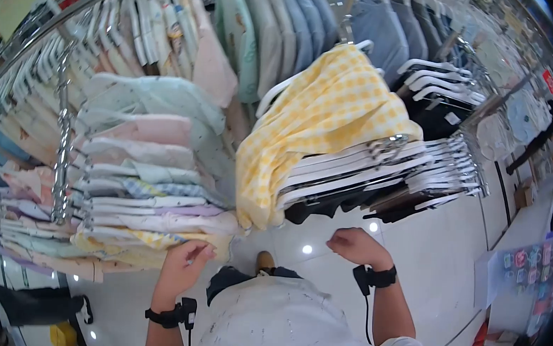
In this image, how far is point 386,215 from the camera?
2.616 feet

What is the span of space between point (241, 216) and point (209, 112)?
0.266 meters

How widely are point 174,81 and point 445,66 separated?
0.723 meters

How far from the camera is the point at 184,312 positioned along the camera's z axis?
1.083ft

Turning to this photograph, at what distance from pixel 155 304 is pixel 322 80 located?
0.471 metres

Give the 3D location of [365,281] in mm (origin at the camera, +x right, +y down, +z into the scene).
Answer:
(188, 225, 387)

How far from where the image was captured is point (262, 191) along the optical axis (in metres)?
0.323

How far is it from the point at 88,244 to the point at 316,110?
511 millimetres

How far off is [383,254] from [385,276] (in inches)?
1.85

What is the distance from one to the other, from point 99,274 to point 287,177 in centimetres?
67.7

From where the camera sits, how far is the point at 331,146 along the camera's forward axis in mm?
335

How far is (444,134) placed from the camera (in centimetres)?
50.1

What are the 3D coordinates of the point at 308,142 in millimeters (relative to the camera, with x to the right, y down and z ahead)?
(48, -46, 325)

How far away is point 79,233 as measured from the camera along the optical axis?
28.6cm

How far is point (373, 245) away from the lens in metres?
0.395

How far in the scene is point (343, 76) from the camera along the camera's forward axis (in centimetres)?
27.6

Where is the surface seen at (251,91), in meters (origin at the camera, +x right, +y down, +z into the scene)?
(-0.069, -0.235, 0.599)

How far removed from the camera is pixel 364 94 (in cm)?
28.1
